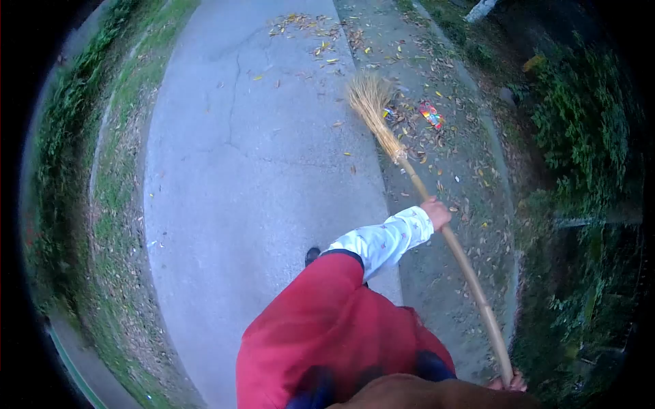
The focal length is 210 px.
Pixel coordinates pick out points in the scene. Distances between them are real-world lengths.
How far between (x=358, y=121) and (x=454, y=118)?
2.915ft

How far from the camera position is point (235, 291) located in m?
1.257

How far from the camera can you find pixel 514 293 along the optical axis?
1.298 metres

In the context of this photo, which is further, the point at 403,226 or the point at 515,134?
the point at 515,134

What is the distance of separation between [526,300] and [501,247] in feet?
2.220

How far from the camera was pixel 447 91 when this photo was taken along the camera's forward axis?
1548mm

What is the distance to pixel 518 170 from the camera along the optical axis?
1.496 meters

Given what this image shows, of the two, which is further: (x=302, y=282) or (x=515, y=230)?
(x=515, y=230)

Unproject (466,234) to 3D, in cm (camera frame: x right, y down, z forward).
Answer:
(96.6, 19.6, 137.7)

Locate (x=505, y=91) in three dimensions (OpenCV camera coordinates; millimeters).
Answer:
(1939, -1363, 1562)

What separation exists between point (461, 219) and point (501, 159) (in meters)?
0.809

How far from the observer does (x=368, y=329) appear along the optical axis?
0.692 ft

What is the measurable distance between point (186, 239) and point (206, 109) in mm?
1074

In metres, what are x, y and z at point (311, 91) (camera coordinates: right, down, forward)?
(-0.212, -0.904, 1.428)

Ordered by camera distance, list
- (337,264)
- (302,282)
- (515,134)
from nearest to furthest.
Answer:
(302,282), (337,264), (515,134)

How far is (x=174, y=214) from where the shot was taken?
48.04 inches

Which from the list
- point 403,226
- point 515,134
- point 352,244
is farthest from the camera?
point 515,134

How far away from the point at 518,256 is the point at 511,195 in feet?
1.911

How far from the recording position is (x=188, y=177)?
4.223ft

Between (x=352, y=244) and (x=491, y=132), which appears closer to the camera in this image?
(x=352, y=244)

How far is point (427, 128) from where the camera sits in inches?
57.95

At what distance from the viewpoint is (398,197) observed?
56.55 inches

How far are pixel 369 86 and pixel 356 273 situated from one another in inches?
47.88
